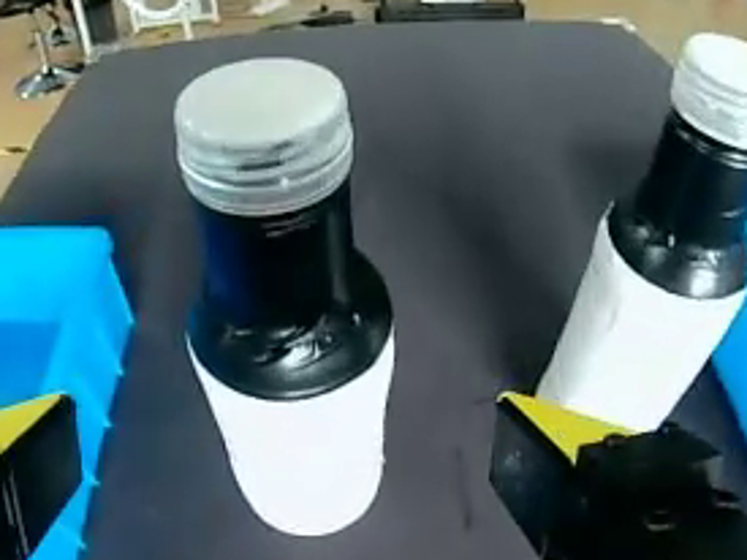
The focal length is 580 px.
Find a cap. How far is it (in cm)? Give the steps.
Location: (262, 126)
Endpoints: (176, 147), (349, 127)
Span in pixels = sqrt((349 - 176)^2 + (147 - 127)^2) = 174 px
True span: about 3.7 cm
Distance = focal length * true span / span in pixels = 580 * 3.7 / 174 = 12.3 cm
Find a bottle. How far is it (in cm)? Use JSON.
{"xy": [658, 300], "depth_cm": 16.1}
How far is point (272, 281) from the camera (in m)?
0.133
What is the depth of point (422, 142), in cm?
46.0
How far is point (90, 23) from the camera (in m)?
2.566
